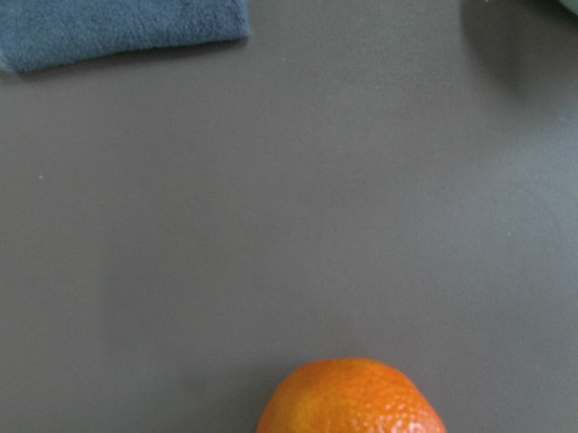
Quick one: depth of point (404, 173) in millimeters? A rough figure will do.
Answer: Around 194 mm.
Quick one: depth of point (365, 238) in millimeters? A rough figure will do.
Answer: Around 190 mm.
Quick one: depth of point (292, 329) in millimeters? A rough figure will do.
Answer: Around 186 mm.
Quick one: depth of point (22, 331) in millimeters? A rough figure will do.
Answer: Around 190 mm.
Quick one: depth of point (31, 87) in millimeters? A rough figure will do.
Answer: Around 206 mm.
Quick one: depth of point (200, 205) in millimeters? A rough figure will do.
Answer: Around 196 mm.
the depth at point (396, 191) in millimeters? A rough figure will do.
Answer: About 193 mm.
